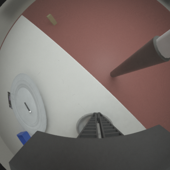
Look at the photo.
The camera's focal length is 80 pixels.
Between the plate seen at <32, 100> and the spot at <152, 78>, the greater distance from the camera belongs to the spot at <152, 78>.
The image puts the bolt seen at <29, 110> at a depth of 20.6 cm.
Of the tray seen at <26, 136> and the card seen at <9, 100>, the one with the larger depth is the card.
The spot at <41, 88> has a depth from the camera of 20.3 cm.
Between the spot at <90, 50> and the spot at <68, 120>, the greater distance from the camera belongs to the spot at <90, 50>.
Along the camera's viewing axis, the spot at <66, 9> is 104.6 cm out.
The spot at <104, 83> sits 97.8 cm from the camera.
